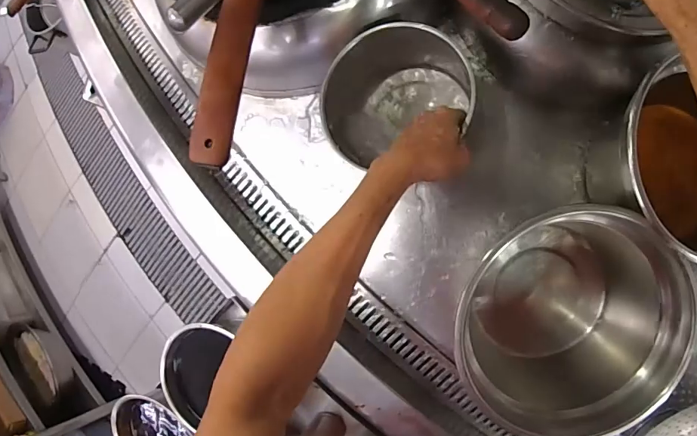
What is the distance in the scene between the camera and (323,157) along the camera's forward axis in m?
0.642

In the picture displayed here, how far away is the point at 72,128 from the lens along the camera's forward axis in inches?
61.54

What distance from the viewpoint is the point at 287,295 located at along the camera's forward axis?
354 millimetres

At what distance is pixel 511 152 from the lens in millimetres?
580

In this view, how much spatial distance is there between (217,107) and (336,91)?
16.1 cm

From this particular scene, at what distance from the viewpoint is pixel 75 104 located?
60.15 inches

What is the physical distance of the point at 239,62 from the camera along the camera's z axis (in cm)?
43.0

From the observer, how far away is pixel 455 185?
59.9 centimetres

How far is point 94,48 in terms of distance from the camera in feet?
2.187

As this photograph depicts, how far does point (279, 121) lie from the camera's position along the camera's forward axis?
25.76 inches

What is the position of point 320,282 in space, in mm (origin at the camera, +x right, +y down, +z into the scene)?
(-23, 50, 362)

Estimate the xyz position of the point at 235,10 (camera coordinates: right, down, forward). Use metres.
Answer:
(-0.127, -0.199, 0.433)

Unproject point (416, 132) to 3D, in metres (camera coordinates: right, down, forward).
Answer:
(0.066, -0.083, 0.444)
